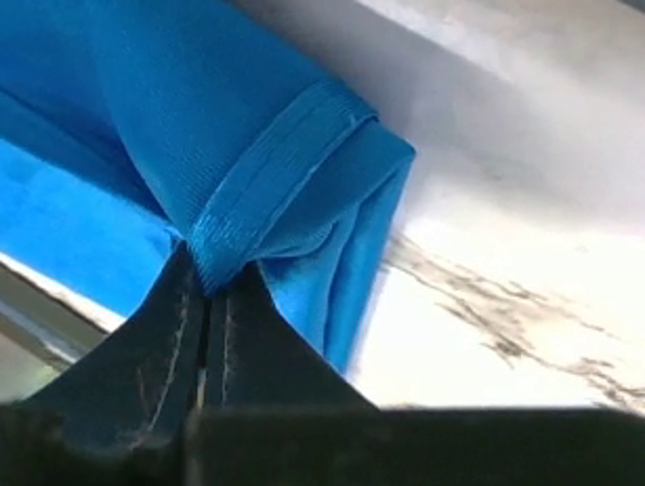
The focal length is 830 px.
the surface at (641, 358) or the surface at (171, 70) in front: the surface at (171, 70)
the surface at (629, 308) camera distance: 155 mm
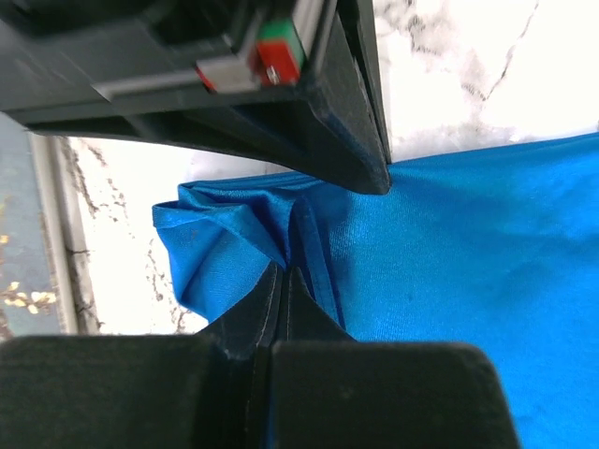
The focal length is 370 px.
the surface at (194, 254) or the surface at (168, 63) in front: the surface at (168, 63)
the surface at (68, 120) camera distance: 105 mm
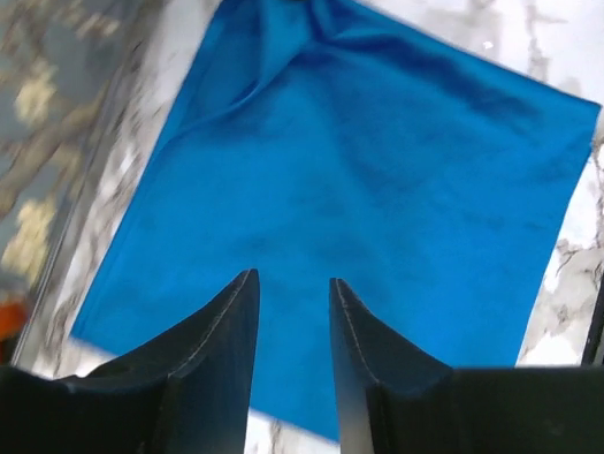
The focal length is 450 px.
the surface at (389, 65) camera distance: 270 mm
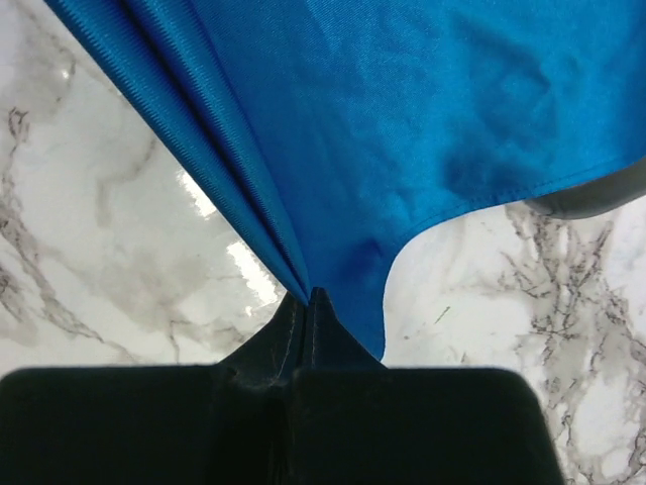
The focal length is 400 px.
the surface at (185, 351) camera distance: 223 mm
